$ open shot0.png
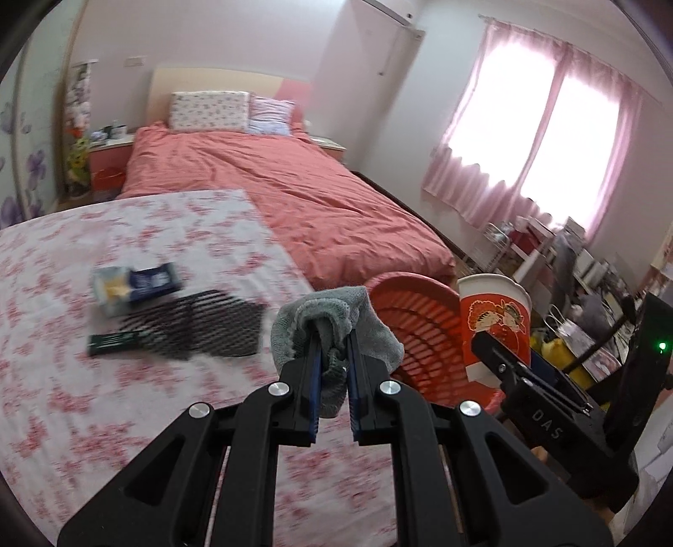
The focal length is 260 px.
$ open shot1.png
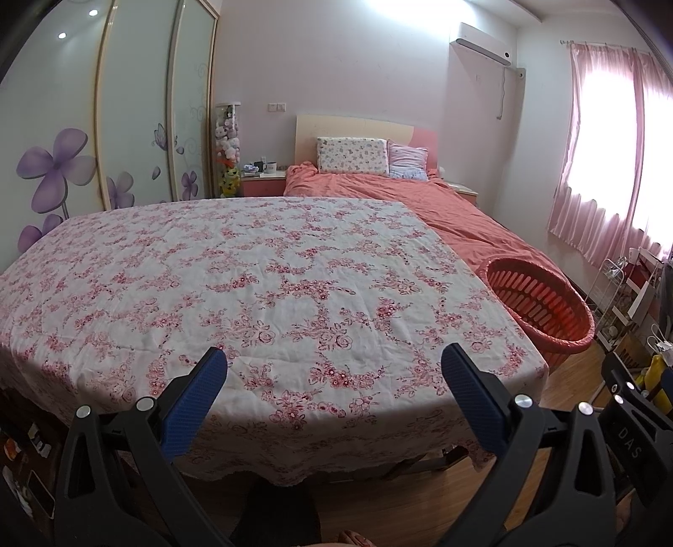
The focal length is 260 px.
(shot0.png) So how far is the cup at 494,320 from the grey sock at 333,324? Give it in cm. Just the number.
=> 13.2
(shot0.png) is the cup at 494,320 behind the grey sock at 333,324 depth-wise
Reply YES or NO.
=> YES
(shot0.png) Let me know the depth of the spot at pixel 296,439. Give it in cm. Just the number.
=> 6.3
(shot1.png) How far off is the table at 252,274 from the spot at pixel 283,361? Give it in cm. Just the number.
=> 15.7
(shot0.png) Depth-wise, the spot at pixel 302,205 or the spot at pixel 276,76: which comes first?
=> spot at pixel 302,205
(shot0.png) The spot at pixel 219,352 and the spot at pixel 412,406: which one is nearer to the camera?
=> spot at pixel 412,406
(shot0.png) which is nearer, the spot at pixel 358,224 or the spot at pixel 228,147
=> spot at pixel 358,224
